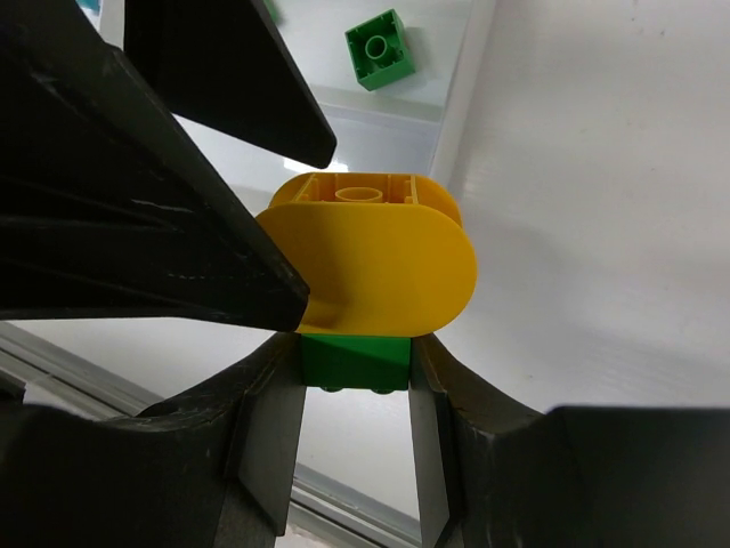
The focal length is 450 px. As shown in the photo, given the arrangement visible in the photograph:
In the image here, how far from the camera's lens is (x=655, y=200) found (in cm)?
23.4

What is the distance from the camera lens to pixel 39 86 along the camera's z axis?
63mm

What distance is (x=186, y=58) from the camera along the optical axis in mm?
143

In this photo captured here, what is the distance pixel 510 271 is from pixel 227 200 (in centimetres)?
20.7

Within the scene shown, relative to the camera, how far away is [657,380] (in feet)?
0.786

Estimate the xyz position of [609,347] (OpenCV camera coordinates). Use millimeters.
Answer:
(130, 43, 247)

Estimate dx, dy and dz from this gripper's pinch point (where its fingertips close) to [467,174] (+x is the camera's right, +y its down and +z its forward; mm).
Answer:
(61, -77, 118)

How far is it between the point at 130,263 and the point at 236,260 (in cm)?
2.1

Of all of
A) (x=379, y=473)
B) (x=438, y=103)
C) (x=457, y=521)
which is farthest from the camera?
(x=379, y=473)

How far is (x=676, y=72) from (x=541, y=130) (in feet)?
0.227

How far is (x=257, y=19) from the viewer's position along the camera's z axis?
136mm

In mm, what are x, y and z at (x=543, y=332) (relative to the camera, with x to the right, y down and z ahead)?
(98, 36, 259)

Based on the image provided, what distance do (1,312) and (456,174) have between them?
0.230 meters

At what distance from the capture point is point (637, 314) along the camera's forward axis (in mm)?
241

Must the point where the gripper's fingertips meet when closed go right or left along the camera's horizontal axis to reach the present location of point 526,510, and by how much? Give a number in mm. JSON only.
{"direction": "right", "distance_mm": 20}

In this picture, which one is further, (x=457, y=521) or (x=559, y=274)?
(x=559, y=274)

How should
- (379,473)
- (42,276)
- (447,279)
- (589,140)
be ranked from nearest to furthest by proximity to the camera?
(42,276) → (447,279) → (589,140) → (379,473)

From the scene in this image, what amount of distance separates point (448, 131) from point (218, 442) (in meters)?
0.218

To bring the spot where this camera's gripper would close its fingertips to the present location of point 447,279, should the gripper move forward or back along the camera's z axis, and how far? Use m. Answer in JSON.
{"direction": "back", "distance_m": 0.036}

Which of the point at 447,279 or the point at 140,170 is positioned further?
the point at 447,279

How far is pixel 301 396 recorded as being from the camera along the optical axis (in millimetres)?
129

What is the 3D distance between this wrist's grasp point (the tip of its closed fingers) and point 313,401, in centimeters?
18.8

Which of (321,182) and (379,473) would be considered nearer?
(321,182)

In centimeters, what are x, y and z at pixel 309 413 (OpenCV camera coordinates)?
(-4.7, 10.2, 32.0)

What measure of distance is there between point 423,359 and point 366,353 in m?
0.026

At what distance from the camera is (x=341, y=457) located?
0.313m

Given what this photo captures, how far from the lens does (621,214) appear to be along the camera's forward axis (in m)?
0.240
